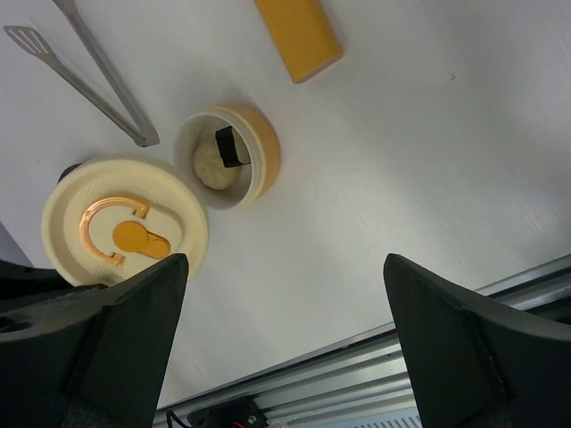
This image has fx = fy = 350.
Left or right of the gripper: the orange block at <298, 26>?
Right
What forward advance puts the fingertips level with the orange block at <298, 26>? (Unit: centimetres)
25.5 centimetres
